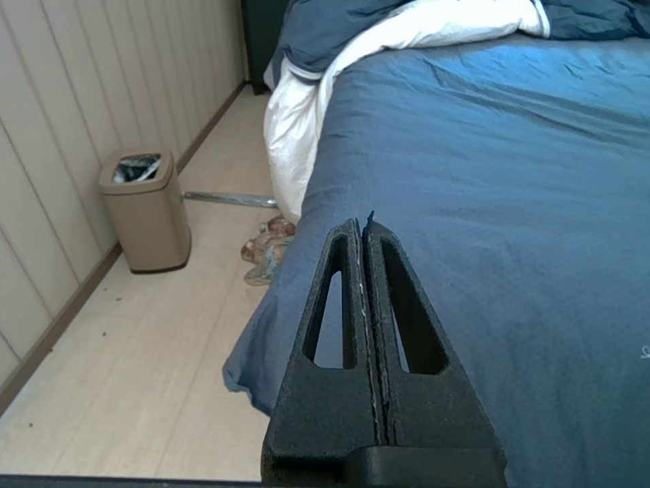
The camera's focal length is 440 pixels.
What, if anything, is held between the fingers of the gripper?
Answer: Nothing visible
If I'm looking through this camera, how far away is the point at <368, 38>?
Answer: 87.4 centimetres
Which is the more distant of the point at <5, 215> and the point at <255, 218>?
Answer: The point at <255, 218>
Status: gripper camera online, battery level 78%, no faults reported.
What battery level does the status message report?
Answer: 78%
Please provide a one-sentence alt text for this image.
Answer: A black gripper points toward a room with blue bedding, a pale floor and a panelled wall.
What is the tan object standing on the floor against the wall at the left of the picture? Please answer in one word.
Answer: Bin
Tell me how far into the scene the bed at <497, 170> sits, measured from the camera.
Answer: 50.7 centimetres
